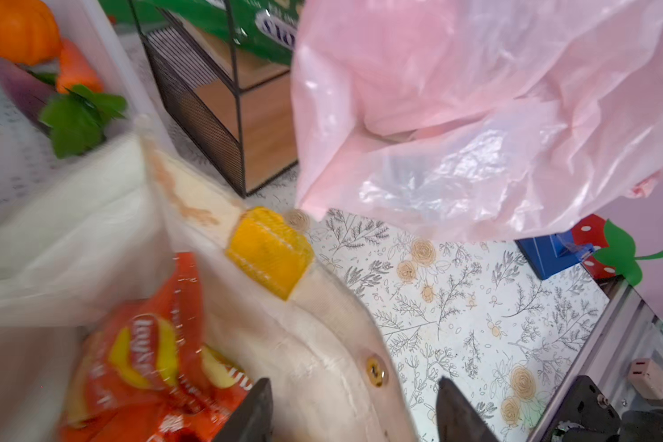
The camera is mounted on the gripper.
> To make more packing room between the gripper and the red-orange snack packet located at [144, 359], which direction should the red-orange snack packet located at [144, 359] be pushed, as seen from the camera, right or left? Answer in JSON.
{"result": "left"}
> Is the x-value of the yellow strap located at [270, 250] larger than that of the red-orange snack packet located at [144, 359] in the image? Answer in JSON.
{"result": "yes"}
> If the picture were flipped upside down, would the red-orange snack packet located at [144, 359] be below the yellow strap located at [270, 250]? Answer in JSON.
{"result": "no"}
